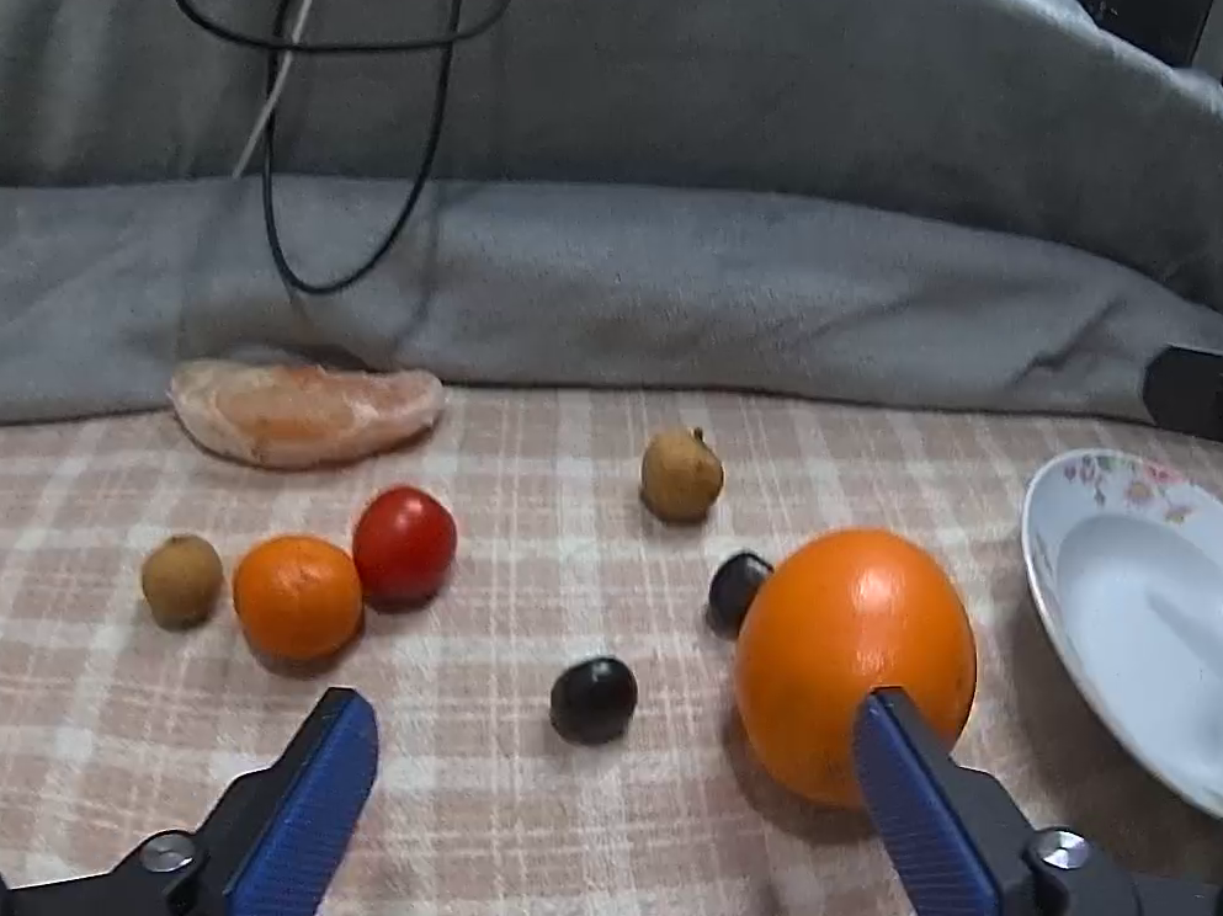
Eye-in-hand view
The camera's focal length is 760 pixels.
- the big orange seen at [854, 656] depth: 16.4 cm
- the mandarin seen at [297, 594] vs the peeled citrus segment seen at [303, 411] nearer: The mandarin
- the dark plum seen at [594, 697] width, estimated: 2.3 cm
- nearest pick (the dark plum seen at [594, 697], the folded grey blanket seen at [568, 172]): The dark plum
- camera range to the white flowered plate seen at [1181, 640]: 24.6 cm
